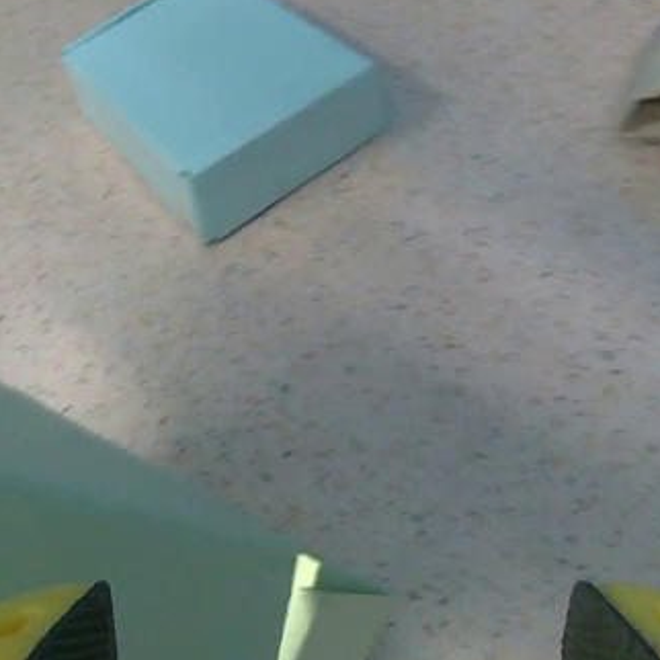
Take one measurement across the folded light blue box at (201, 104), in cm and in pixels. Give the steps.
Physical size: about 11.6 cm
Endpoints: (125, 156), (319, 25)
Apparent size = sqrt((319 - 125)^2 + (156 - 25)^2) = 234 px
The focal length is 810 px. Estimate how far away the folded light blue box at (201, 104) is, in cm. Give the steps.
Depth = focal length * physical size / apparent size = 810 * 11.6 / 234 = 40.2 cm
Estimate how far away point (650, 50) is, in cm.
33.6
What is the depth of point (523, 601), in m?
0.253
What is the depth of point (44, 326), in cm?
37.3
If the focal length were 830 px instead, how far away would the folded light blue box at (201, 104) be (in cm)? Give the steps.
Depth = focal length * physical size / apparent size = 830 * 11.6 / 234 = 41.1 cm
